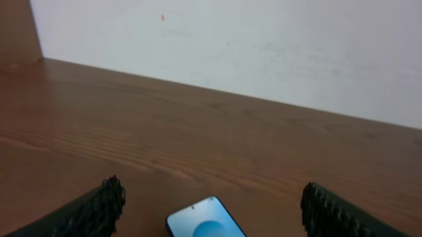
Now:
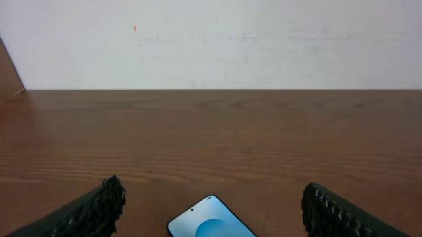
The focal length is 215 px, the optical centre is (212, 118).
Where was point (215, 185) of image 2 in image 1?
[218, 188]
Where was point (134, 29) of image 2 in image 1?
[162, 18]
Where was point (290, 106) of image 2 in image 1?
[300, 123]
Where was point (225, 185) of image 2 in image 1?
[227, 189]
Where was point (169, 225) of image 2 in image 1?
[168, 219]
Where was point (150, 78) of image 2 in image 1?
[167, 69]
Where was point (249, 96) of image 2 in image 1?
[261, 106]
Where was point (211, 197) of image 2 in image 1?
[214, 198]
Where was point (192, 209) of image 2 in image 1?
[193, 207]
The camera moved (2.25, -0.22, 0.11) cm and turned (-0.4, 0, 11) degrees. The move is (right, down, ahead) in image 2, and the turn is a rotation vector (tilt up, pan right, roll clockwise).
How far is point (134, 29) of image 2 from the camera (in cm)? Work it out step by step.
In image 1: (162, 18)
Lens distortion: small
Corrected for the turn = (162, 18) rotated by (0.4, 0, -11) degrees = (143, 28)
Parallax in x = 143 - 134 = 9 px, too small to triangulate
Depth ~ 53.9 cm
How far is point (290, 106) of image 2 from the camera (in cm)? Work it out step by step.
In image 1: (300, 123)
Lens distortion: small
Corrected for the turn = (300, 123) rotated by (0.4, 0, -11) degrees = (299, 105)
Parallax in x = 299 - 290 = 9 px, too small to triangulate
Depth ~ 53.4 cm
